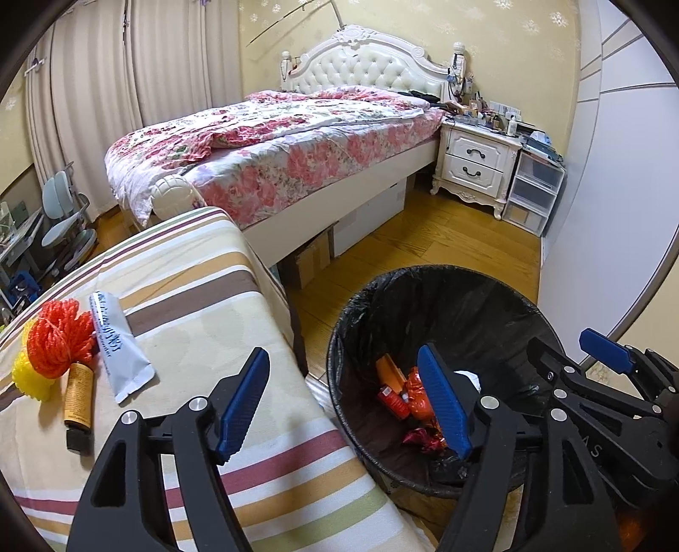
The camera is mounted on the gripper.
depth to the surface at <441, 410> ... 8.3 cm
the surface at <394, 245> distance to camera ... 127.4 cm
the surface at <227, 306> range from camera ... 18.5 cm
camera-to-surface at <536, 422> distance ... 6.2 cm
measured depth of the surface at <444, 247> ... 126.9 cm
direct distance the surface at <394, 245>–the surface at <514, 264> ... 67.3 cm
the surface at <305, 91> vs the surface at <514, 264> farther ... the surface at <305, 91>
